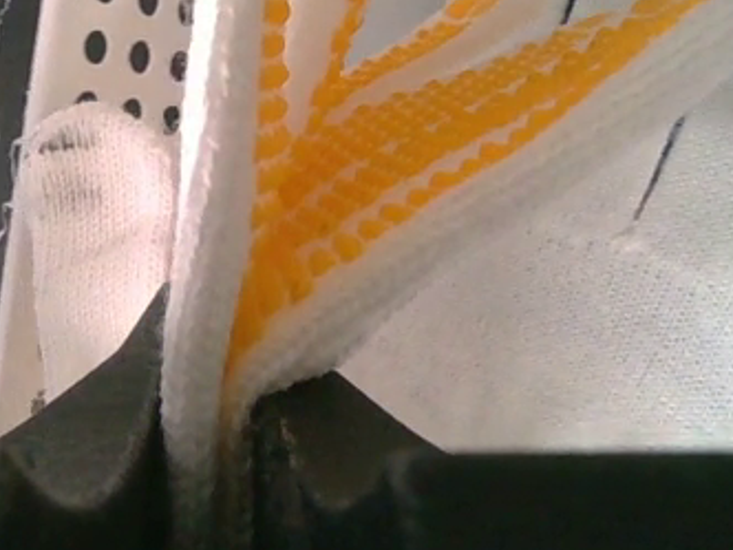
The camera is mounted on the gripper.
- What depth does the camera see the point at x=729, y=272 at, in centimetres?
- About 18cm.
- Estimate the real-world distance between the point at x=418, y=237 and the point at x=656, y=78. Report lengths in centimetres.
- Approximately 4cm.
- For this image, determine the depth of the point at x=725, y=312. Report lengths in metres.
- Roughly 0.18m.
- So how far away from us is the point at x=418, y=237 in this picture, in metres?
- It's 0.10m away.
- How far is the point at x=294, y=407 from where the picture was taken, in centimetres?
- About 9cm.
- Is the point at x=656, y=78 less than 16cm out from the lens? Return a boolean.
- true
